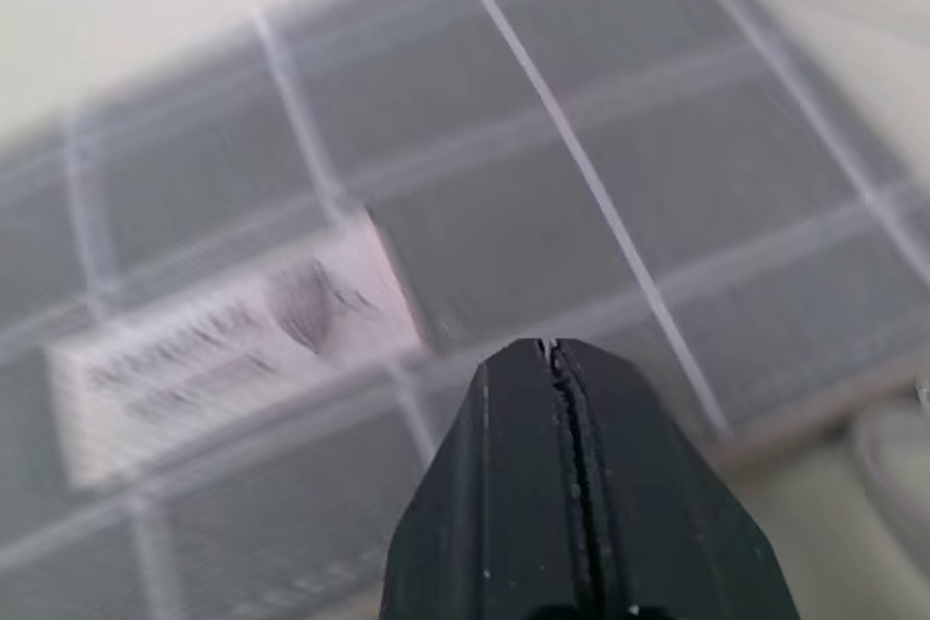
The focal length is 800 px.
Tell me how long the small white label is, end to end. Measure in meters.
0.058 m
